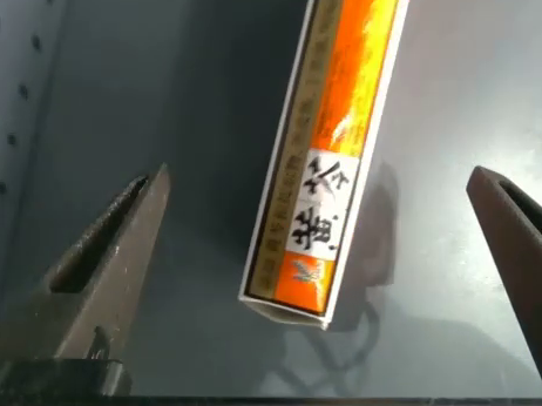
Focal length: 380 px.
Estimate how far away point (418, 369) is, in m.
0.171
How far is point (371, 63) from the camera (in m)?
0.131
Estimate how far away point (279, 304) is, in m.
0.135
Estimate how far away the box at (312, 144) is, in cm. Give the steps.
True size ~ 3.5 cm
Endpoints: (276, 136), (371, 159)
Size in pixels = sqrt((371 - 276)**2 + (159 - 136)**2) = 98 px
Distance = focal length * true size / size in pixels = 380 * 3.5 / 98 = 13.6 cm
